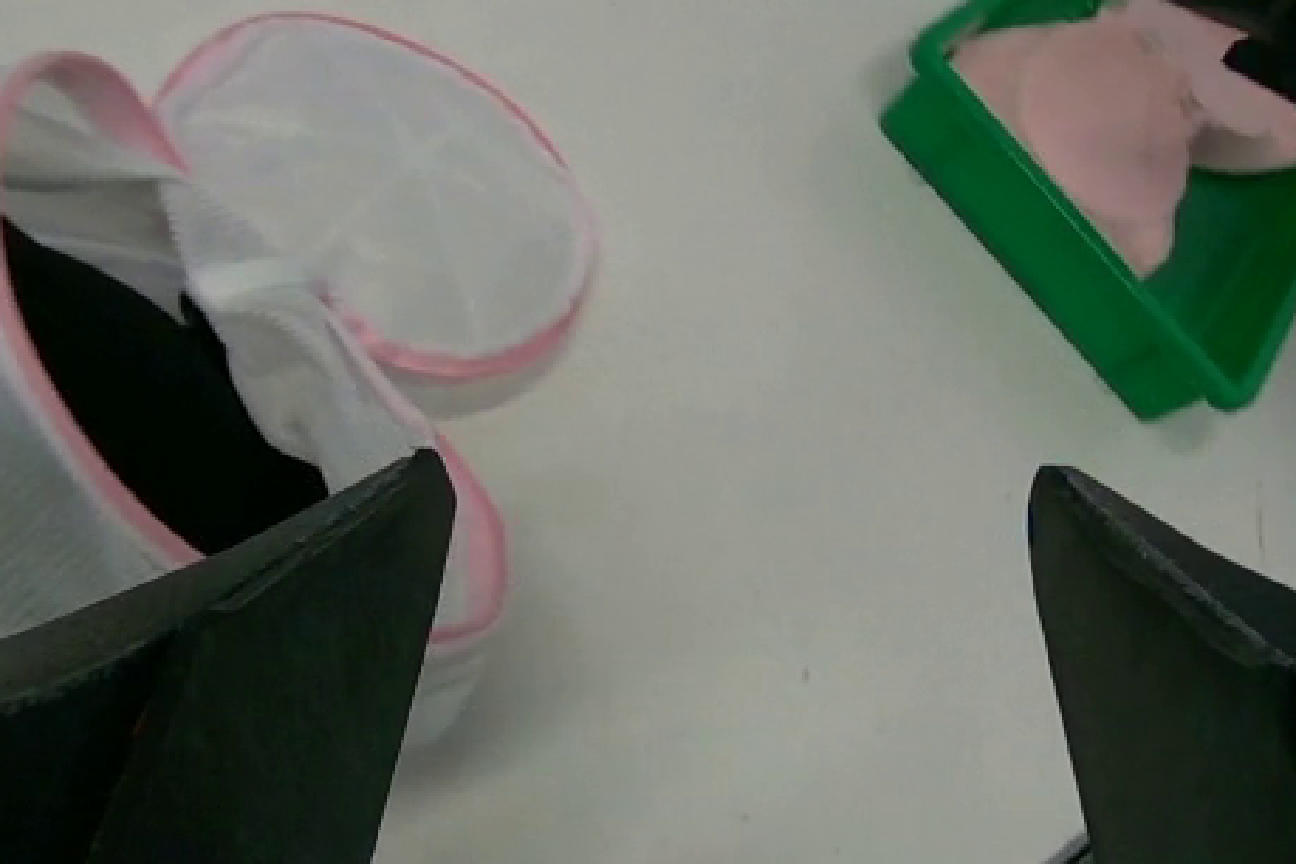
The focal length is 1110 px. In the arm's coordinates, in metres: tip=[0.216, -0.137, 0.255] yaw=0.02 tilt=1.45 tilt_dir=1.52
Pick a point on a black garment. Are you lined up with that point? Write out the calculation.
Black garment: at (142, 374)
Where the gripper would land if it went straight down: (356, 772)
Offset right in the picture ~ -0.085 m
Offset up in the picture ~ 0.081 m
Picture right, in the arm's axes = (cos(yaw), sin(yaw)) = (cos(0.02), sin(0.02)) = (1.000, 0.020)
Picture up, in the arm's axes = (-sin(yaw), cos(yaw)) = (-0.020, 1.000)
Move = offset right * picture right + offset up * picture up = -0.085 * (1.000, 0.020) + 0.081 * (-0.020, 1.000) = (-0.087, 0.079) m
Target = tip + move = (0.216, -0.137) + (-0.087, 0.079) = (0.129, -0.058) m
Distance to move = sqrt((-0.087)**2 + 0.079**2) = 0.118 m
Lined up (within 0.02 m)? 0.118 >= 0.02, so no
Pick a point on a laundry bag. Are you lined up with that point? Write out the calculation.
Laundry bag: at (379, 162)
Where the gripper would land if it went straight down: (356, 772)
Offset right in the picture ~ -0.039 m (measured parallel to the ground, though from here the point appears right of the landing spot)
Offset up in the picture ~ 0.204 m
Picture right, in the arm's axes = (cos(yaw), sin(yaw)) = (cos(0.02), sin(0.02)) = (1.000, 0.020)
Picture up, in the arm's axes = (-sin(yaw), cos(yaw)) = (-0.020, 1.000)
Move = offset right * picture right + offset up * picture up = -0.039 * (1.000, 0.020) + 0.204 * (-0.020, 1.000) = (-0.043, 0.203) m
Target = tip + move = (0.216, -0.137) + (-0.043, 0.203) = (0.173, 0.066) m
Distance to move = sqrt((-0.043)**2 + 0.203**2) = 0.208 m
Lined up (within 0.02 m)? 0.208 >= 0.02, so no
